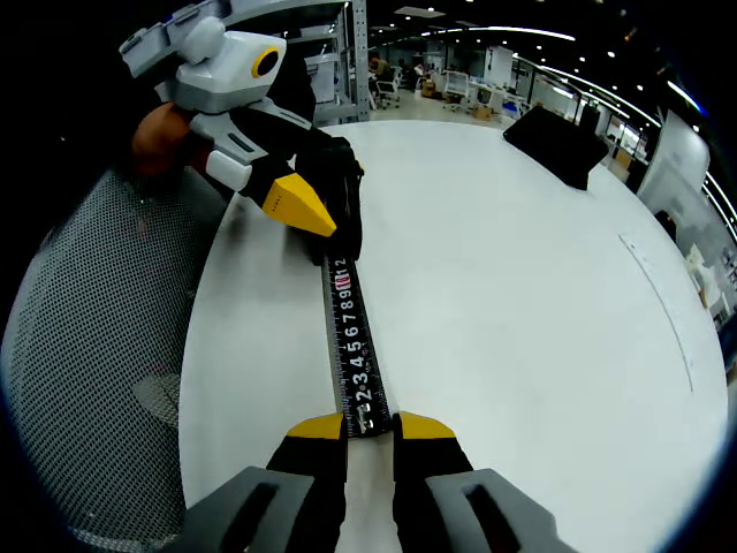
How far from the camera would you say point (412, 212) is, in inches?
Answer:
9.4 inches
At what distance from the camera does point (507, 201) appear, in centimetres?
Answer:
26.1 centimetres
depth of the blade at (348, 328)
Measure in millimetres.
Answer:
142 millimetres
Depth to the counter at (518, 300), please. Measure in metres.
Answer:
0.175 metres
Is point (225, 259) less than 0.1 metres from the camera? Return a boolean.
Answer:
false
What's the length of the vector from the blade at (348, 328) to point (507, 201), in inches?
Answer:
10.3 inches
